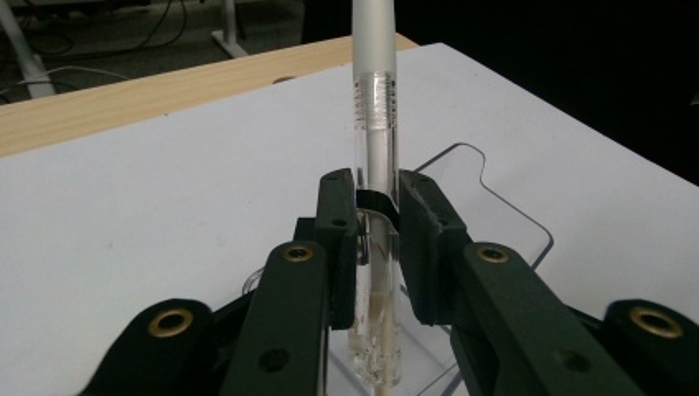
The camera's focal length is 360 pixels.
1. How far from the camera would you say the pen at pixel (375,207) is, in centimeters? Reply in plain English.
10.4 centimetres, roughly.
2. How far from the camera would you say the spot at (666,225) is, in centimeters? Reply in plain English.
32.3 centimetres, roughly.
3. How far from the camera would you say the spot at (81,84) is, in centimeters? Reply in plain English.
127.1 centimetres, roughly.
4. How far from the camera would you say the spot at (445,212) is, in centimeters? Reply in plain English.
9.0 centimetres, roughly.
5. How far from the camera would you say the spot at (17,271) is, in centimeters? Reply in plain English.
19.8 centimetres, roughly.
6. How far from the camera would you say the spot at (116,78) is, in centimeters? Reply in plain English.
132.3 centimetres, roughly.
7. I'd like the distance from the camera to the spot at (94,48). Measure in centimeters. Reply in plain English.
The depth is 142.3 centimetres.
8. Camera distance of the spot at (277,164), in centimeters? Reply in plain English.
Around 28.9 centimetres.
